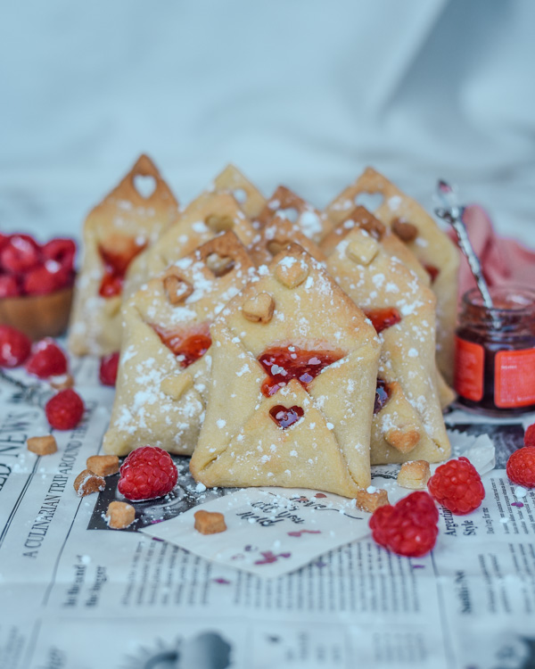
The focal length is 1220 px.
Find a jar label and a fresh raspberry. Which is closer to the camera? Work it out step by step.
Jar label: pixel (469, 369), depth ≈ 53.6 cm
Fresh raspberry: pixel (407, 525), depth ≈ 42.4 cm
Comparison: 42.4 < 53.6
Closer: fresh raspberry
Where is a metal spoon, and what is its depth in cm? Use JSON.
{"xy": [462, 235], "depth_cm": 55.0}
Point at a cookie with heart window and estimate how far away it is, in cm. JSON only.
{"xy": [290, 385], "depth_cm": 46.0}
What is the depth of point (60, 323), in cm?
65.9
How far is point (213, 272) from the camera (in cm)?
51.9
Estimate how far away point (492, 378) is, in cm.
52.9
